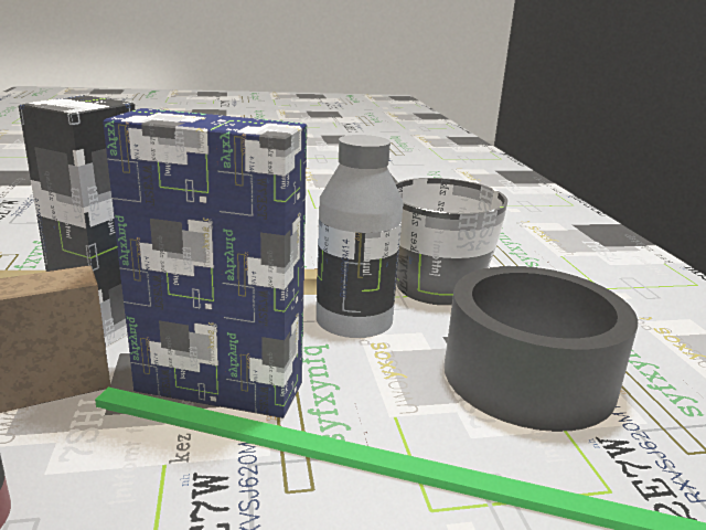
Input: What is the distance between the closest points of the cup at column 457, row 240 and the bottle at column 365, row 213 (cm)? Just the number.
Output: 1.5
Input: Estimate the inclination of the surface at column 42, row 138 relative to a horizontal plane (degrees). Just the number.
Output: 90
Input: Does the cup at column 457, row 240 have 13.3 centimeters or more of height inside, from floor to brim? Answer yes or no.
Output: No
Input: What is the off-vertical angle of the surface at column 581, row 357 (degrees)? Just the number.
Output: 0
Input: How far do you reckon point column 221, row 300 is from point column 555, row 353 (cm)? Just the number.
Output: 15.9
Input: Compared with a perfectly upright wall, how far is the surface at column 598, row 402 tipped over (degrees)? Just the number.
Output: 0
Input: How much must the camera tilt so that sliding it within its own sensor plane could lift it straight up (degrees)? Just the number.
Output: 24
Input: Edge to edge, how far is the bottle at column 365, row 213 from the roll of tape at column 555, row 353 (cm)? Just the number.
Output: 4.3
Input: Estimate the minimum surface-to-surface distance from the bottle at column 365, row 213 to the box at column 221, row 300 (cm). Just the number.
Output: 5.6
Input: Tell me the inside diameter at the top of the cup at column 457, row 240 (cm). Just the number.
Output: 7.8
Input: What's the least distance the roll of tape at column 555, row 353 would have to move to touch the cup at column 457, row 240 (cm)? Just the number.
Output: 3.2
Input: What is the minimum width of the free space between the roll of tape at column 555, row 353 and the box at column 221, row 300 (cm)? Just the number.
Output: 8.1
